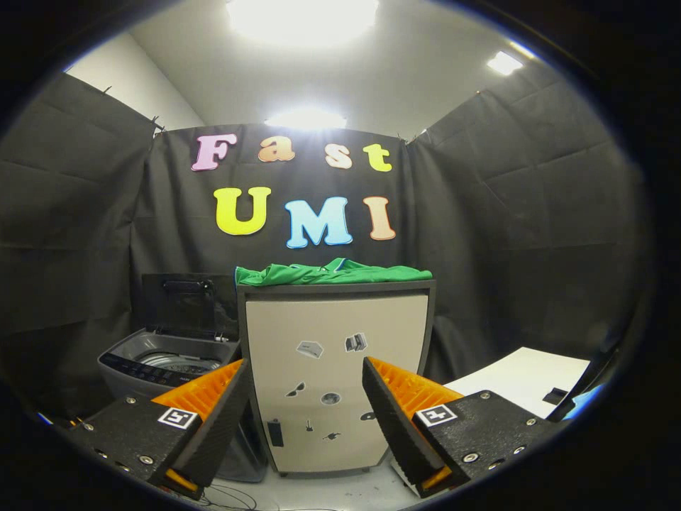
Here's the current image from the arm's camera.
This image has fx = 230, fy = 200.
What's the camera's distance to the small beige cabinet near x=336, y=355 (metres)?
roughly 0.433 metres
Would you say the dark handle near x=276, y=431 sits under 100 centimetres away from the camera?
yep
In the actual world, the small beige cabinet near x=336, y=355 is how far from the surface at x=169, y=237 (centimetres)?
roughly 110.3 centimetres
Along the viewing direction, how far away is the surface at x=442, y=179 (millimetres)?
roughly 1225 millimetres
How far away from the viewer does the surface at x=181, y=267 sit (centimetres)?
roughly 99.4 centimetres
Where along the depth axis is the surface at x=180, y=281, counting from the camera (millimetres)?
roughly 611 millimetres
